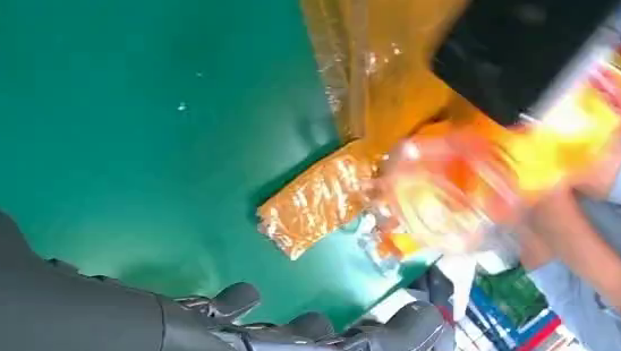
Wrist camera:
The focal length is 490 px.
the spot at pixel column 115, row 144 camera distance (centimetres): 32
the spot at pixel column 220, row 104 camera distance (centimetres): 34
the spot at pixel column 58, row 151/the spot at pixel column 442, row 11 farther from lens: spot at pixel column 442, row 11
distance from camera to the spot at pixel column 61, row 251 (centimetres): 35
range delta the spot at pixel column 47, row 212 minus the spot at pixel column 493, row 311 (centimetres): -201
